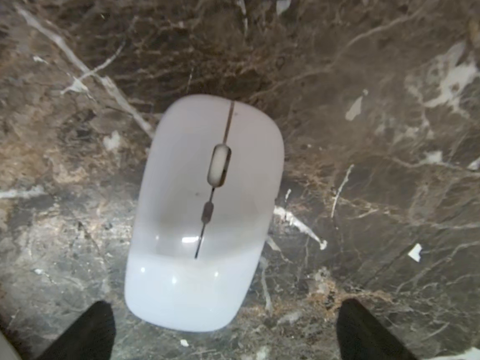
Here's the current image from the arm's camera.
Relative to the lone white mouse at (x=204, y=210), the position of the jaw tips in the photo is lower.
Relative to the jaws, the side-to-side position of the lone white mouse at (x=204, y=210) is 0.9 centimeters left.
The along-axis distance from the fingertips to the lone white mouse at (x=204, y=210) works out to 2.9 centimeters.
